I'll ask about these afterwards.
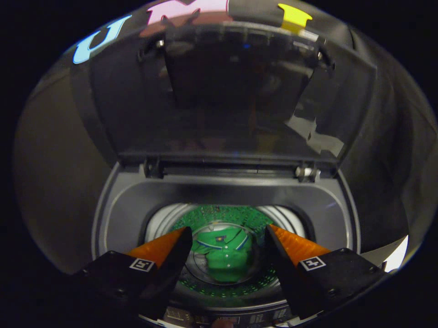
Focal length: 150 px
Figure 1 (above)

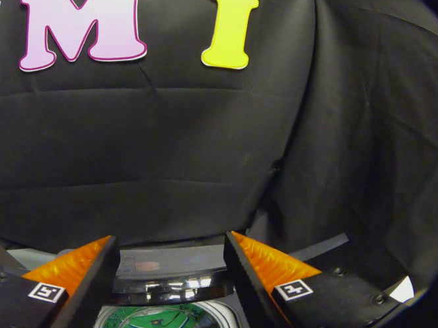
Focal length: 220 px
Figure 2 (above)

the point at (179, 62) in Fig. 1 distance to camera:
12 centimeters
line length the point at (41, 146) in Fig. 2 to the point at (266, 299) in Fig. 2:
66 centimeters
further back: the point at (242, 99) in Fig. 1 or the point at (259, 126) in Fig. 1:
The point at (259, 126) in Fig. 1
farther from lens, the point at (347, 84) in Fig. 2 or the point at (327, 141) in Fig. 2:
The point at (327, 141) in Fig. 2
